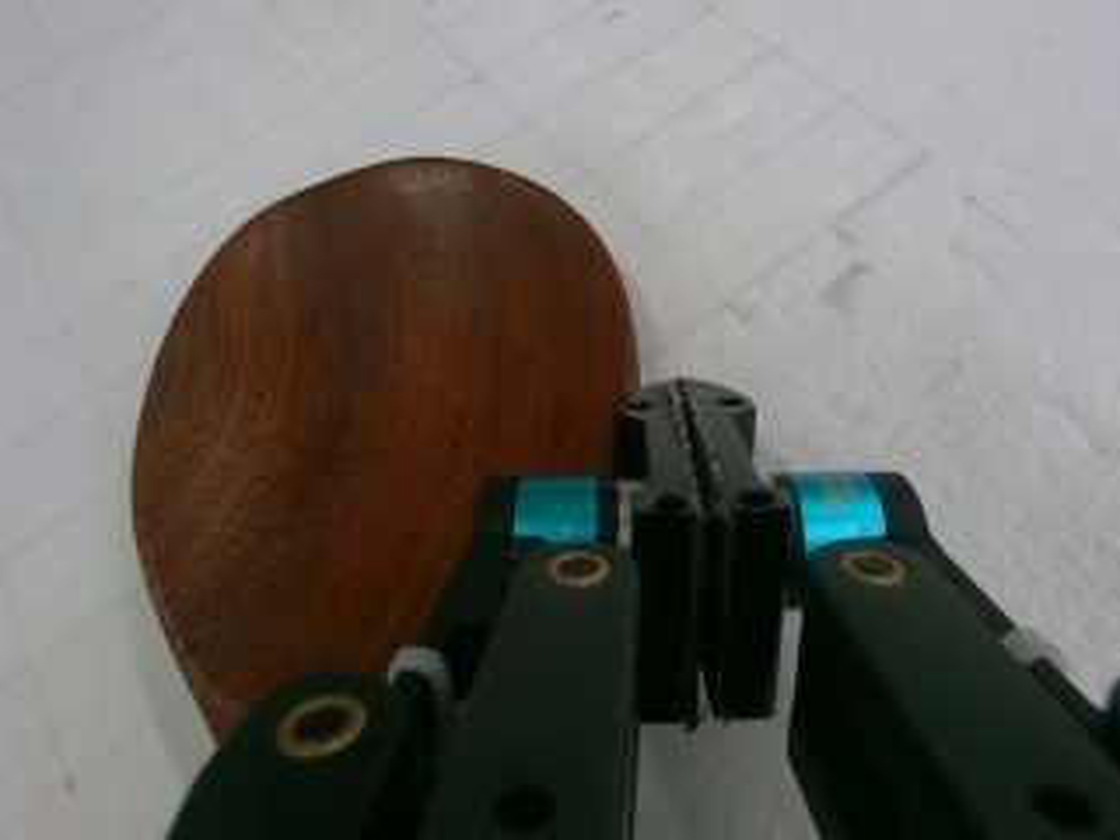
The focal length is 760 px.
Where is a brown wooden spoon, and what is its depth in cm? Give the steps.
Pixel: (393, 358)
Edges: (150, 592), (574, 215)
Size in the image = sqrt((574 - 150)^2 + (592 - 215)^2) = 567 px
Actual size: about 7.3 cm
Distance from the camera = focal length * actual size / size in the image = 760 * 7.3 / 567 = 9.8 cm
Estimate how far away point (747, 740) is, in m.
0.095
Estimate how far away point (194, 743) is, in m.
0.103
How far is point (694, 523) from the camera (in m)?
0.071
